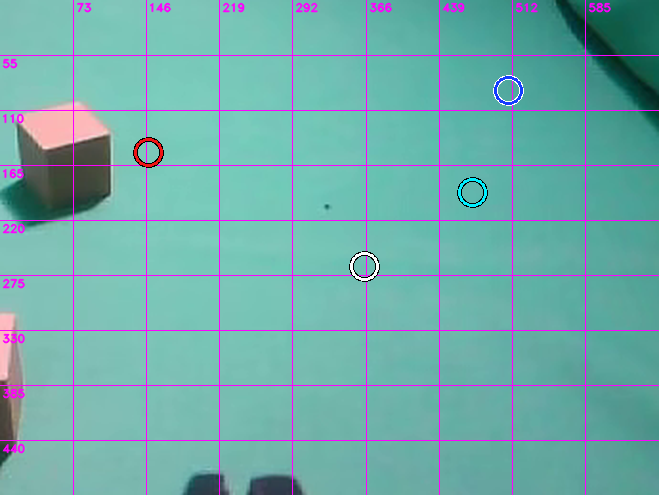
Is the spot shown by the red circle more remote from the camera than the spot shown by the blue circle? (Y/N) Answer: N.
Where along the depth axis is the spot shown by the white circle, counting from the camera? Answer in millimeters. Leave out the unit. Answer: 356
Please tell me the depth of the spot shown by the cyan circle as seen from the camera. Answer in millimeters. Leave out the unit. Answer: 401
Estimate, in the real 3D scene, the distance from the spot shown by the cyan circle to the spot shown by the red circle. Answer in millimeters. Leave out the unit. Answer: 142
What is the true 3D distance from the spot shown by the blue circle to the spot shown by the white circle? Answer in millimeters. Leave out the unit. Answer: 167
